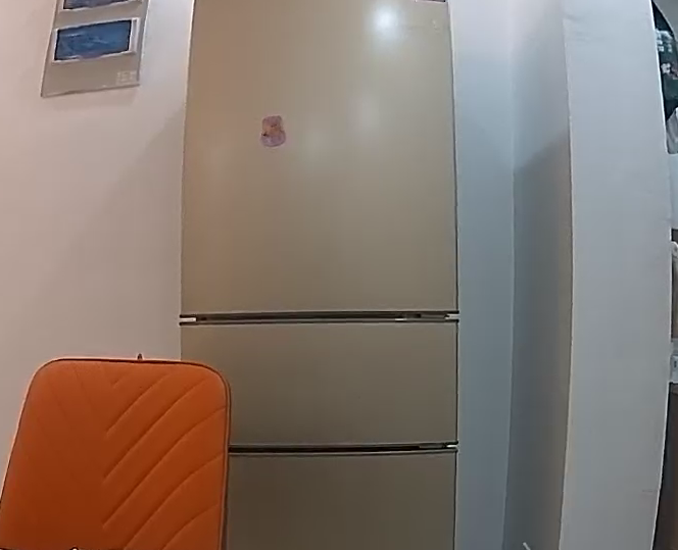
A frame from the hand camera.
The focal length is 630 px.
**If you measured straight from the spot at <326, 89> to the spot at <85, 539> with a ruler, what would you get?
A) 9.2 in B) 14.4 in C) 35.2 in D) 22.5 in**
C

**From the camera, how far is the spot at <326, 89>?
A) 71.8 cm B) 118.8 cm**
B

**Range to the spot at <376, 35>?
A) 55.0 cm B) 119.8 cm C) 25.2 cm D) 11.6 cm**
B

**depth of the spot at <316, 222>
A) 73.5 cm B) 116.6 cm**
B

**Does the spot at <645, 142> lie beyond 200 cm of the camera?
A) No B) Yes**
A

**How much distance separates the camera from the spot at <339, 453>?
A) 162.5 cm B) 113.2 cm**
B

